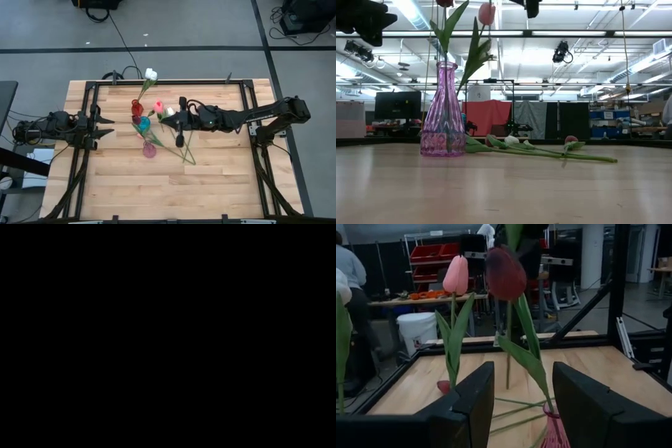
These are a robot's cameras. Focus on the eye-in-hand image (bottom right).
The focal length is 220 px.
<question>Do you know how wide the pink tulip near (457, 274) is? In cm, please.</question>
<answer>2.6 centimeters</answer>
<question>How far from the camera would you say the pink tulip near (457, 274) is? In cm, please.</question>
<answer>25.0 centimeters</answer>
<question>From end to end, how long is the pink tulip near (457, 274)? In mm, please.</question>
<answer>44 millimeters</answer>
